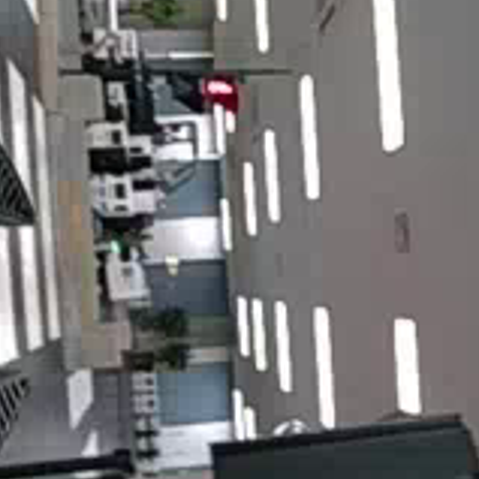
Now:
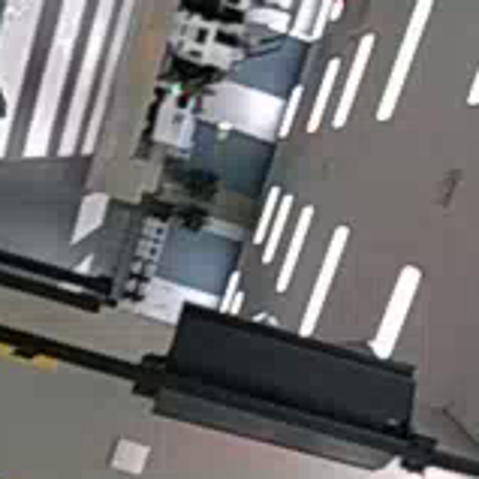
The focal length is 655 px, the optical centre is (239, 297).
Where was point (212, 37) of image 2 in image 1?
[130, 188]
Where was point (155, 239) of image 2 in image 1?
[148, 391]
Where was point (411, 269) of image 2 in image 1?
[401, 322]
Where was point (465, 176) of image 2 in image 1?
[411, 217]
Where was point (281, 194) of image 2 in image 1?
[248, 301]
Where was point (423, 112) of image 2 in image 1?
[346, 177]
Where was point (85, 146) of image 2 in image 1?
[51, 331]
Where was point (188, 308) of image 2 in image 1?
[216, 450]
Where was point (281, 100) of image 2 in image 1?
[214, 218]
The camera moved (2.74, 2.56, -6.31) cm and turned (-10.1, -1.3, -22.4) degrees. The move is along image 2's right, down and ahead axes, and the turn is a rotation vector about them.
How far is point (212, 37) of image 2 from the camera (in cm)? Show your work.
Match in image 1: (130, 188)
Lens distortion: small
Without the rotation = (130, 188) rotated by (10.1, 1.3, 22.4) degrees = (215, 35)
Parallax in x = 215 - 212 = 3 px, too small to triangulate
Depth ≈ 695.8 cm
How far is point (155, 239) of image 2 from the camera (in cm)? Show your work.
Match in image 1: (148, 391)
Lens distortion: small
Without the rotation = (148, 391) rotated by (10.1, 1.3, 22.4) degrees = (157, 239)
Parallax in x = 157 - 155 = 2 px, too small to triangulate
Depth ≈ 892.5 cm
